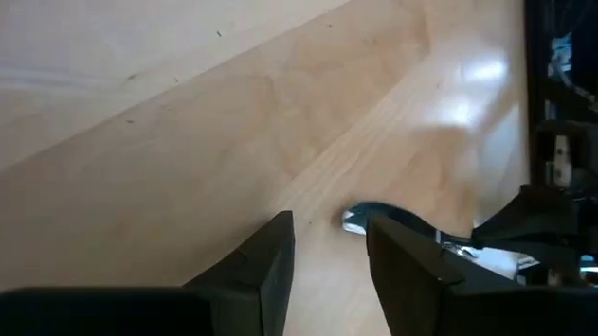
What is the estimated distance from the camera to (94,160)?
73 mm

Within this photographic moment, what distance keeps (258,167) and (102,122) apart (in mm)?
47

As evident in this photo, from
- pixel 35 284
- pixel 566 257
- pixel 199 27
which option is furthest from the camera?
pixel 566 257

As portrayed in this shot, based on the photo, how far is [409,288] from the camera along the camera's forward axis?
71mm

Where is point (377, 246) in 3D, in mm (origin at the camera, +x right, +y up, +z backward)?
(23, -23, -90)

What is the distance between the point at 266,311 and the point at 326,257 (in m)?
0.074

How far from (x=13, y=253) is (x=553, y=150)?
37.3cm

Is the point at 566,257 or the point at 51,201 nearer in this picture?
the point at 51,201

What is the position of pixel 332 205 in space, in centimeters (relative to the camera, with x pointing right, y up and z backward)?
(1.5, -1.7, -13.5)

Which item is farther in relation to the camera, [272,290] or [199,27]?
[199,27]

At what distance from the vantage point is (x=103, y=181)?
75mm

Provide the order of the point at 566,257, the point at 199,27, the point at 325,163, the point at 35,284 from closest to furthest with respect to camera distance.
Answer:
the point at 35,284 < the point at 199,27 < the point at 325,163 < the point at 566,257

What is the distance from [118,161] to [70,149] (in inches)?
0.40

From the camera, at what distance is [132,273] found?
8.1 centimetres

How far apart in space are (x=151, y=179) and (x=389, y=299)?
72mm

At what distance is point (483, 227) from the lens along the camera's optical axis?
265 millimetres

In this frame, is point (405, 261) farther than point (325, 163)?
No

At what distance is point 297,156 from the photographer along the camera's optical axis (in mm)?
118

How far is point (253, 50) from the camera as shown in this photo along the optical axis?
101mm

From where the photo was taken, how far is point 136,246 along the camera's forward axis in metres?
0.081

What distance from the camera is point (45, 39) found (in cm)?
6.5

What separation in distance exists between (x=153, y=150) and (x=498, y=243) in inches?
11.11

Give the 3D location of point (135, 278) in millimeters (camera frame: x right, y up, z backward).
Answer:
(-43, -29, -81)
